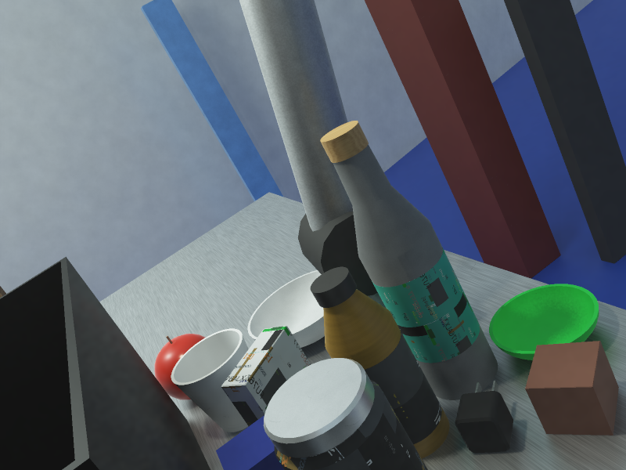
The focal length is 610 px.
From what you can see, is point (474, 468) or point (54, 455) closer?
point (474, 468)

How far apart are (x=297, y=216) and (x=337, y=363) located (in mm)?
722

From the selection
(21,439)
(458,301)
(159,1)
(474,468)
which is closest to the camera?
(474,468)

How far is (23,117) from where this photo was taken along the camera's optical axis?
251.1 cm

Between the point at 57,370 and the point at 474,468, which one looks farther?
the point at 57,370

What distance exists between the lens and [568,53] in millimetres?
1624

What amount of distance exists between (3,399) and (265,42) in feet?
1.361

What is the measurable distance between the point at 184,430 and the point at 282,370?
0.387ft

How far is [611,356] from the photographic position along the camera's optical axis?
445 mm

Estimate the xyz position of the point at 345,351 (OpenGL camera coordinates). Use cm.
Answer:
(2.2, -8.0, -41.7)

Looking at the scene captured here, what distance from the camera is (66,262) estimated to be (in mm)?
562

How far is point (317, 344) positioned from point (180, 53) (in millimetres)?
2134

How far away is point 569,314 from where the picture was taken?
499 millimetres

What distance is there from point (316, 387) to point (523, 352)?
18.9cm

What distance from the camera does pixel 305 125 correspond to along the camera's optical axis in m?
0.483

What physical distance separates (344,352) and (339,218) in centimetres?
12.6

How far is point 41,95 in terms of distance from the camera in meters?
2.546

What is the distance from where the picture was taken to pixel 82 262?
8.721 feet

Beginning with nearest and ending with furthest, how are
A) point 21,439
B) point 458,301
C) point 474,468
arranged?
point 474,468, point 458,301, point 21,439

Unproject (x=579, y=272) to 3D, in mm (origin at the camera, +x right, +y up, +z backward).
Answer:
(821, -117, -1867)

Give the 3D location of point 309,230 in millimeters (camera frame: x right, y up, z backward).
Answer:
(-3, 4, -538)

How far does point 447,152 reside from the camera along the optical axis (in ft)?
6.355
